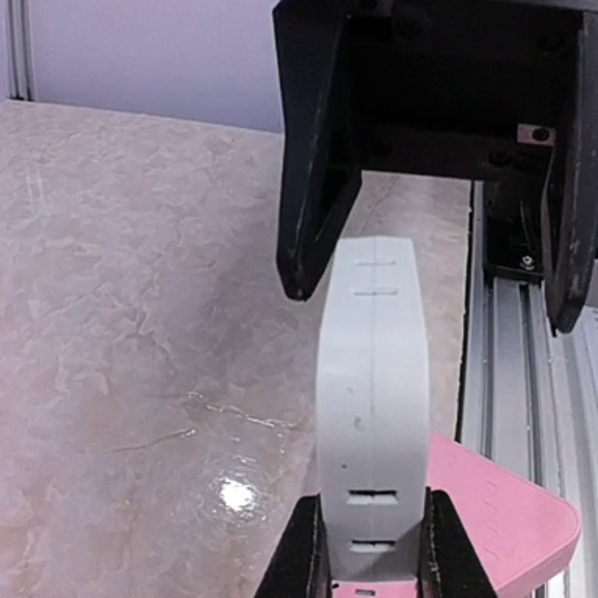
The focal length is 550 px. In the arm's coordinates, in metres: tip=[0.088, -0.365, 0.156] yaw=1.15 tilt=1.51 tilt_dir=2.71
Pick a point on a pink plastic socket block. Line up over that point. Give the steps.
Pink plastic socket block: pixel (523, 529)
Where the gripper would land: (370, 515)
Offset right in the picture ≈ 0.074 m
Offset up in the picture ≈ 0.056 m, after correcting for the viewing angle (in raw pixels, the point is below the landing spot)
Picture right, in the arm's axes = (cos(yaw), sin(yaw)) = (cos(1.15), sin(1.15)) = (0.408, 0.913)
Picture up, in the arm's axes = (-sin(yaw), cos(yaw)) = (-0.913, 0.408)
Move = offset right × picture right + offset up × picture up = 0.074 × (0.408, 0.913) + 0.056 × (-0.913, 0.408) = (-0.021, 0.090) m
Goal = tip + move = (0.088, -0.365) + (-0.021, 0.090) = (0.067, -0.275) m
Length of the move = √((-0.021)² + 0.090²) = 0.092 m
Lined up already (within 0.02 m)? 0.092 ≥ 0.02, so no
